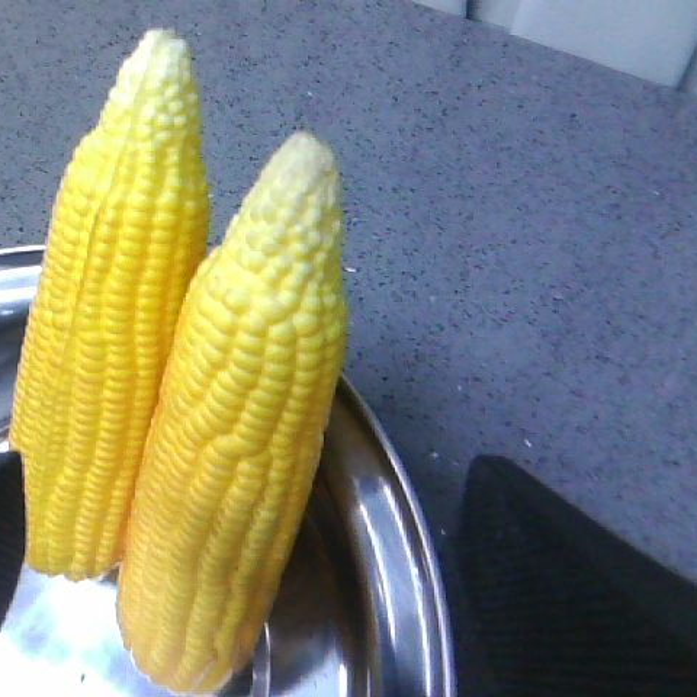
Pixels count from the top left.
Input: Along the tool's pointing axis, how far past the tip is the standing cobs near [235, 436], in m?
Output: approximately 0.052 m
